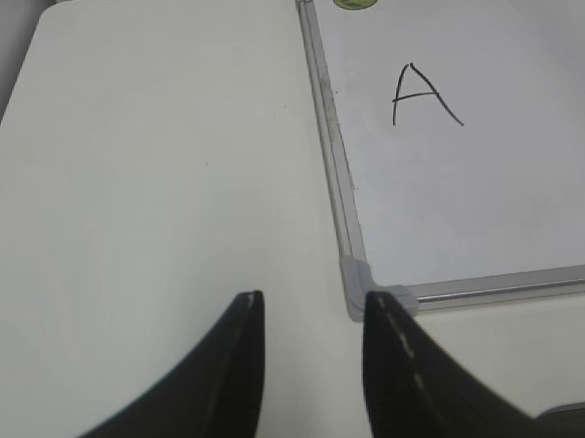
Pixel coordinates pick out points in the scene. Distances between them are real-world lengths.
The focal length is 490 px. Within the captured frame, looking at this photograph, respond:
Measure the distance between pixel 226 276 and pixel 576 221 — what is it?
27.1 cm

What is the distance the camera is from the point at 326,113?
0.472m

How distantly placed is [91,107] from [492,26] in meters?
0.433

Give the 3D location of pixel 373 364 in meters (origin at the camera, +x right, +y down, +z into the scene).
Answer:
(0.017, 0.031, 0.108)

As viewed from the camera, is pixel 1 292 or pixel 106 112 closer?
pixel 1 292

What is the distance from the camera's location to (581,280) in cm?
35.0

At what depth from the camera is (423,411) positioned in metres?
0.074

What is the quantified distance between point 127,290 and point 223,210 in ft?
0.327

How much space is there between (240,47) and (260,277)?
296mm

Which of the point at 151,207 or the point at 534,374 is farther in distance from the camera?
the point at 151,207

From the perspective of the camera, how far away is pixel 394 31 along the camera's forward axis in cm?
53.4

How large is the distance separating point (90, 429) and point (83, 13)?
1.681 ft

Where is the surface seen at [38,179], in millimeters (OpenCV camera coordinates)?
(-235, -37, 462)

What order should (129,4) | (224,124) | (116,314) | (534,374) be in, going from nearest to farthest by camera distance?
(534,374) < (116,314) < (224,124) < (129,4)

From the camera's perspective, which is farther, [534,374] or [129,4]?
[129,4]

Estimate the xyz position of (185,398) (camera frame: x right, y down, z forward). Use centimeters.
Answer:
(-1.6, 2.7, 7.8)

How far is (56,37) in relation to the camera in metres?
0.597

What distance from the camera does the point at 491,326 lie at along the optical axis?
344mm

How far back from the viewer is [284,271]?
15.10 inches

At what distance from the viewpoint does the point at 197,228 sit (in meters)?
0.414

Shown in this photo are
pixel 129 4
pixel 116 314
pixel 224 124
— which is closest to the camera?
pixel 116 314

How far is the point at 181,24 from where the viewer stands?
59.0cm

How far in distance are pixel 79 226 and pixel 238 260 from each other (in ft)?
0.476
